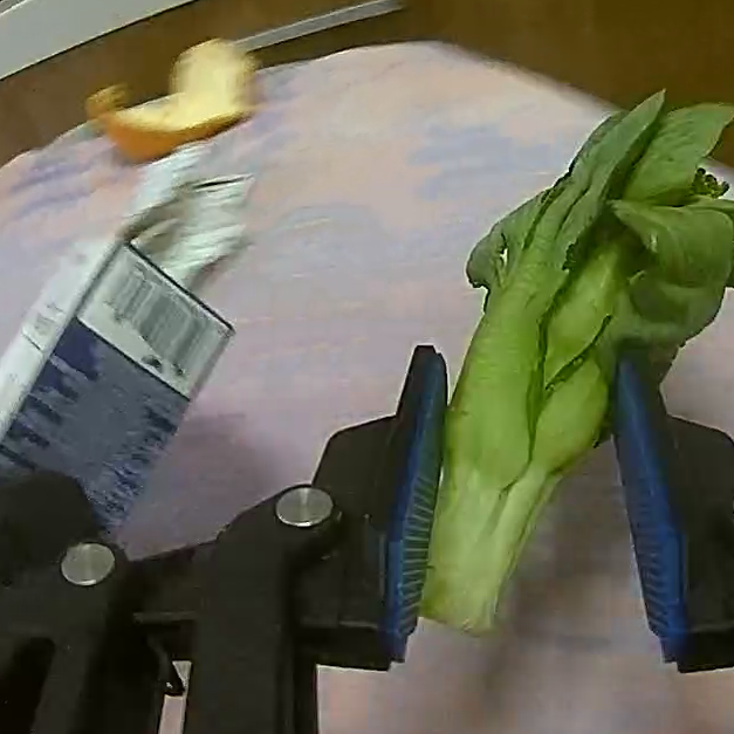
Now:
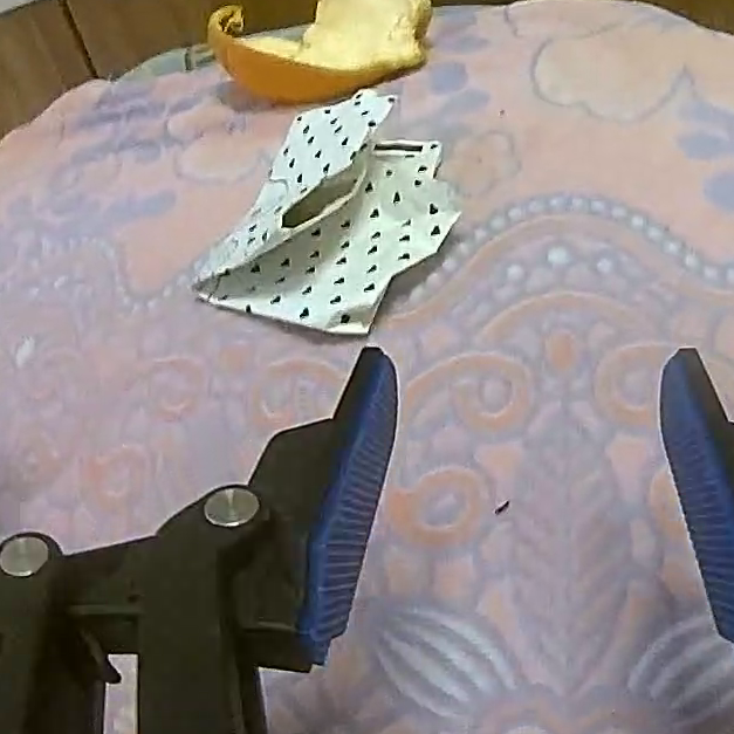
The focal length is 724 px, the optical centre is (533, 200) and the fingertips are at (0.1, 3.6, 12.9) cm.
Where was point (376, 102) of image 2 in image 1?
[198, 150]
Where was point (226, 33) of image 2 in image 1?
[110, 107]
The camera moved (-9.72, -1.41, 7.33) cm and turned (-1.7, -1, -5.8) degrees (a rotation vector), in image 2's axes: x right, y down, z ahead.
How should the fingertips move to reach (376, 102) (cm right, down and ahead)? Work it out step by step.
In image 1: (198, 150)
Lens distortion: too large to triangulate
Depth ≈ 24.4 cm
Right of the camera = (x − centre x) × depth / focal length = (376 − 533) × 24.4 / 724 = -5.3 cm
Down from the camera = (y − centre y) × depth / focal length = (102 − 200) × 24.4 / 724 = -3.3 cm
Offset = (right, down, depth) − fingertips = (-5.3, -3.3, 24.4) − (0.1, 3.6, 12.9) = (-5.4, -6.9, 11.5) cm
Is that point where the fingertips would close? no
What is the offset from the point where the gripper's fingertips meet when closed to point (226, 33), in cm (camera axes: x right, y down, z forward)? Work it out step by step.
In image 1: (110, 107)
Lens distortion: too large to triangulate
Depth ≈ 29.7 cm
Right of the camera ≈ -13.7 cm
Down from the camera ≈ -7.5 cm
Offset = (right, down, depth) − fingertips = (-13.7, -7.5, 29.7) − (0.1, 3.6, 12.9) = (-13.8, -11.1, 16.8) cm
Is that point where the fingertips would close? no
